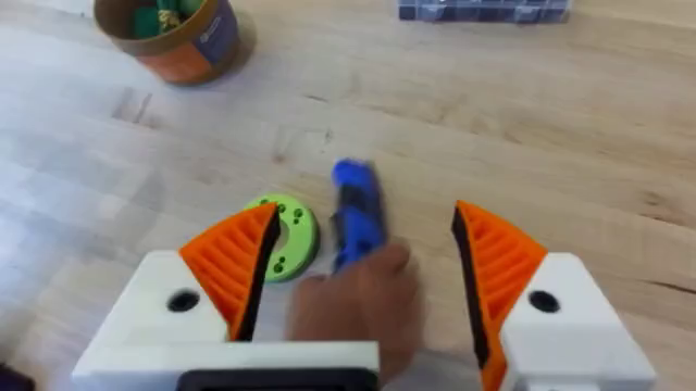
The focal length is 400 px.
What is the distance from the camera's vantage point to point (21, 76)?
0.451 m

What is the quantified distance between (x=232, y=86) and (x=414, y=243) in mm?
244

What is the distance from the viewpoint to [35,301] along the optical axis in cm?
36.8

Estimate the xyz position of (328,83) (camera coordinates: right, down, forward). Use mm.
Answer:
(-23, -106, 392)

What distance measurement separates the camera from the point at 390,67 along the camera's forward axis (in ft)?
1.273

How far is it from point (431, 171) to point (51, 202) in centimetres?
37.4

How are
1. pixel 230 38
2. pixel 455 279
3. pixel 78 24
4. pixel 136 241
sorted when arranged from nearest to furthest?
pixel 455 279
pixel 136 241
pixel 230 38
pixel 78 24

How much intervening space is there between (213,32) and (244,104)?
71 mm

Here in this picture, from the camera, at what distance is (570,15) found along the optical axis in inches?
14.77

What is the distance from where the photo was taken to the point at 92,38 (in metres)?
0.453

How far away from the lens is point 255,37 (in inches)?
16.52

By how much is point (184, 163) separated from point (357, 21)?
225 mm

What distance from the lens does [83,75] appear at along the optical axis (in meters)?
0.440

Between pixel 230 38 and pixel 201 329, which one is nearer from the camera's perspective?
pixel 201 329

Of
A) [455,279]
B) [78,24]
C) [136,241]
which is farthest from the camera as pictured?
[78,24]

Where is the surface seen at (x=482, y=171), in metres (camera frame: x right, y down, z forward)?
(0.112, -0.016, 0.345)

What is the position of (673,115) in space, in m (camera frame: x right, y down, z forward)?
(0.271, -0.063, 0.335)

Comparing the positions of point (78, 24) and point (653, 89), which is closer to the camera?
point (653, 89)

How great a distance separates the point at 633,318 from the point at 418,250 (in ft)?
0.542

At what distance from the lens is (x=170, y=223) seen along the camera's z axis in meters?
0.369

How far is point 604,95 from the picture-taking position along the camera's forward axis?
350 mm

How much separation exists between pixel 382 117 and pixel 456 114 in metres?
0.068
